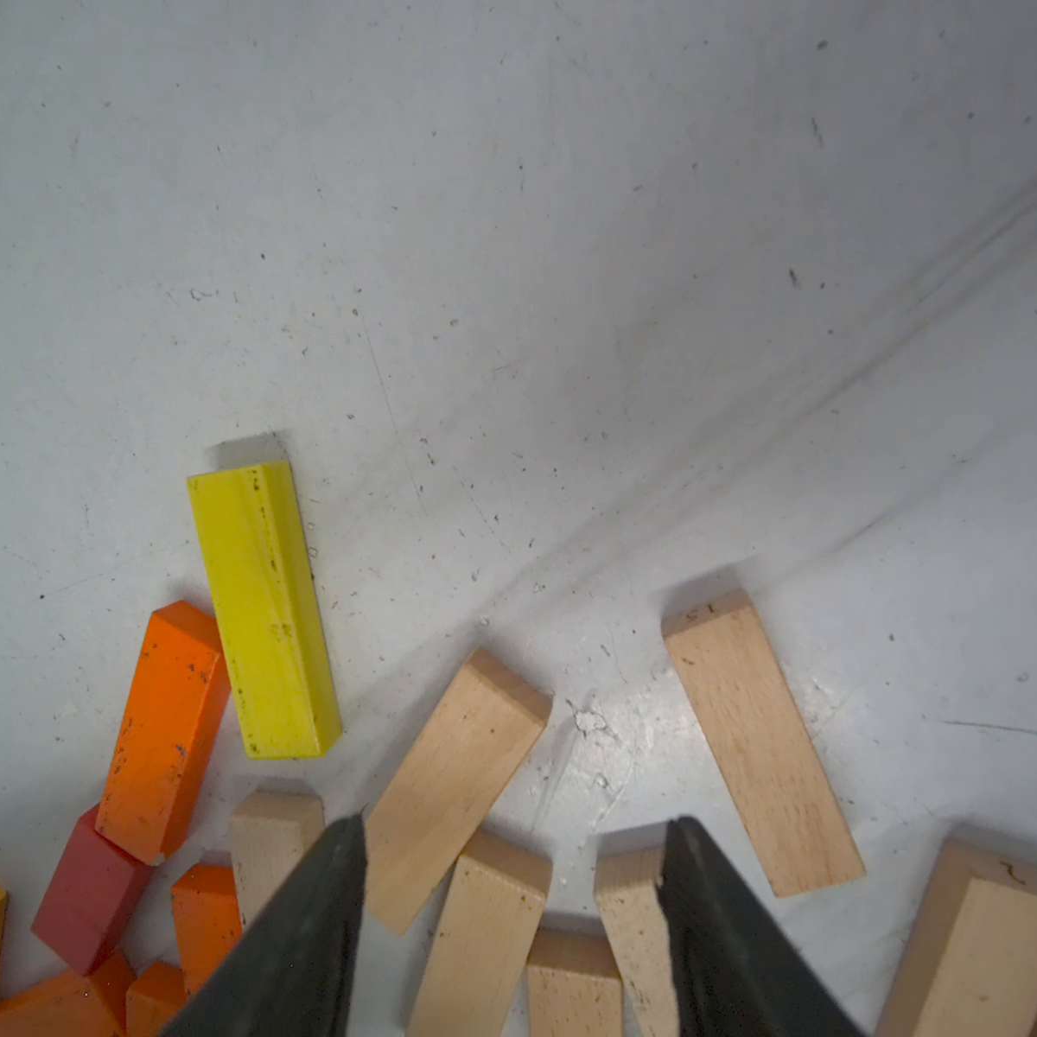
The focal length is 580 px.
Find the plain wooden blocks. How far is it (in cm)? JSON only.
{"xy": [453, 781], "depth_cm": 17.6}
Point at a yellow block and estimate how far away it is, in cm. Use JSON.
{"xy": [270, 610], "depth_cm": 18.2}
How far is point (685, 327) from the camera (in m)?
0.155
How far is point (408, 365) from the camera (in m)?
0.174
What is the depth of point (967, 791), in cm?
15.6
